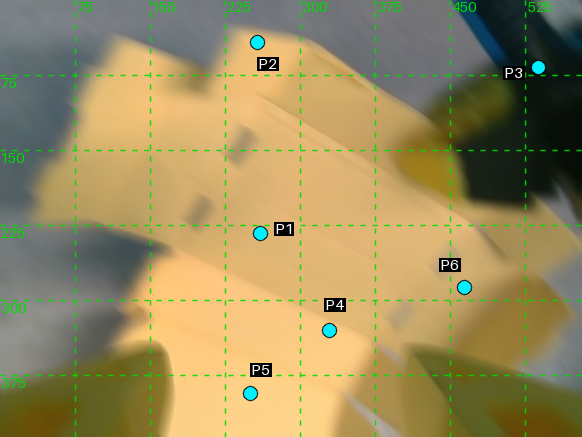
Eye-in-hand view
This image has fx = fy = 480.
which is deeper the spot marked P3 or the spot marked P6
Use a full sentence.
Given the spot marked P3 and the spot marked P6, the farther one from the lens is the spot marked P6.

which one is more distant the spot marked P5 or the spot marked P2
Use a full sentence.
Of the spot marked P5 and the spot marked P2, the more distant from the viewpoint is the spot marked P5.

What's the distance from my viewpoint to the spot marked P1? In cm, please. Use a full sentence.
Measured from the camera, the spot marked P1 is 28cm away.

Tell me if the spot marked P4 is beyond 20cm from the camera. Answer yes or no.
Yes.

